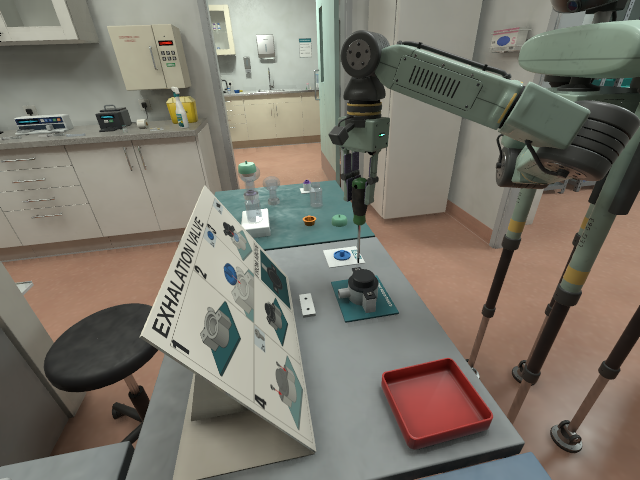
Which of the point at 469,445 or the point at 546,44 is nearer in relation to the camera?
the point at 469,445

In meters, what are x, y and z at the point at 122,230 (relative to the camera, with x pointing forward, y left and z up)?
(2.457, 1.569, 0.075)

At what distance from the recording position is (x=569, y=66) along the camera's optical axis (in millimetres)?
656

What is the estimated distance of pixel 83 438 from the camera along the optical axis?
1.246 metres

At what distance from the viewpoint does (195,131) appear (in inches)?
85.67

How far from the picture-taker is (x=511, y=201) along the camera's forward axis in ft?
7.139

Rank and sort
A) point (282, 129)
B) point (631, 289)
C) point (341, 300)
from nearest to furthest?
point (341, 300) < point (631, 289) < point (282, 129)

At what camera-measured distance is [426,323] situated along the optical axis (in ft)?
2.100

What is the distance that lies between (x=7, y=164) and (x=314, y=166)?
10.443 feet

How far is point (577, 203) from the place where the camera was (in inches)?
119.37

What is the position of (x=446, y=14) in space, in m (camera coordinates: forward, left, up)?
(2.096, -0.857, 1.528)

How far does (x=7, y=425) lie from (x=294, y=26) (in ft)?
20.026

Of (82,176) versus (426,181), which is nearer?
(82,176)

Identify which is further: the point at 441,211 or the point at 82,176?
the point at 441,211

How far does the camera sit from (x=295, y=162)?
4.702 meters

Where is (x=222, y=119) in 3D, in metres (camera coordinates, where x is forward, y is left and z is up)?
(2.722, 0.858, 1.060)

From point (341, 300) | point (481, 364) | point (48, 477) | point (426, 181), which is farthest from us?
point (426, 181)

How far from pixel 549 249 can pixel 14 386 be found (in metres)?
3.096

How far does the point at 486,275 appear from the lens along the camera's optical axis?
6.831 feet

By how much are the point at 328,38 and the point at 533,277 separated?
2.726 m

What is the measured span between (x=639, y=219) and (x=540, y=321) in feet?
6.431

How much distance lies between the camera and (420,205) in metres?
2.784

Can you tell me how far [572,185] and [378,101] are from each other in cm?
399.8
